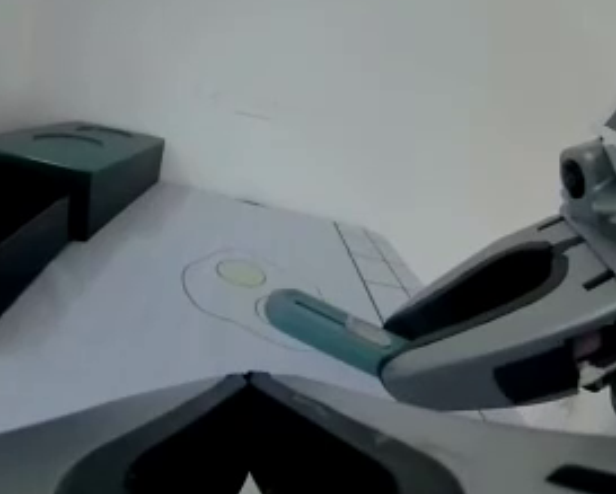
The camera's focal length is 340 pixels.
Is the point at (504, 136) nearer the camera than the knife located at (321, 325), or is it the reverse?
knife located at (321, 325)
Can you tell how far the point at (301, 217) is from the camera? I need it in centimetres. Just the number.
50.0
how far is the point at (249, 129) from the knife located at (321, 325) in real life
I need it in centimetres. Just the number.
37.5
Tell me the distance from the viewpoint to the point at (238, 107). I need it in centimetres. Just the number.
44.8
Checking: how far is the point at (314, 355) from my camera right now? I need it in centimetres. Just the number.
23.5
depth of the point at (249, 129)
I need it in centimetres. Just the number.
46.3
